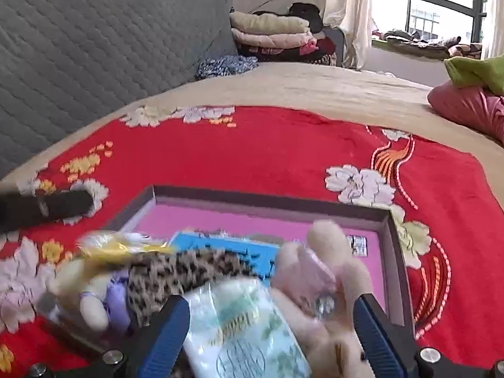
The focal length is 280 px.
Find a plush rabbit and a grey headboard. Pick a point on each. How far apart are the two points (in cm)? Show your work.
Plush rabbit: at (318, 269), depth ≈ 15.3 cm
Grey headboard: at (87, 44), depth ≈ 57.9 cm
Offset across the image ≈ 80.7 cm
Depth offset = 57.9 − 15.3 = 42.6 cm
Distance = √(offset across the image² + depth offset²) = √(80.7² + 42.6²) = 91.3 cm
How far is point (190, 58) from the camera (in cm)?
111.5
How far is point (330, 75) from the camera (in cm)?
122.6
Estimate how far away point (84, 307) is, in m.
0.162
